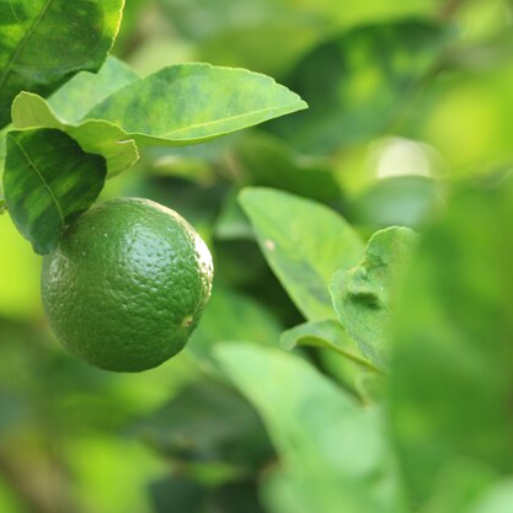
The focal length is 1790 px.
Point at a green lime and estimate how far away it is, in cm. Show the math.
Position in the image: (127, 284)
Edge pixels: (79, 356), (175, 212)
Apparent size = sqrt((175 - 79)**2 + (356 - 212)**2) = 173 px
Actual size ~ 5.0 cm
Distance from the camera = focal length * actual size / apparent size = 1790 * 5.0 / 173 = 51.7 cm
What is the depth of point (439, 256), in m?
0.391
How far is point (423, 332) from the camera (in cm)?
39.5
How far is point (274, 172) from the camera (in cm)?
70.3
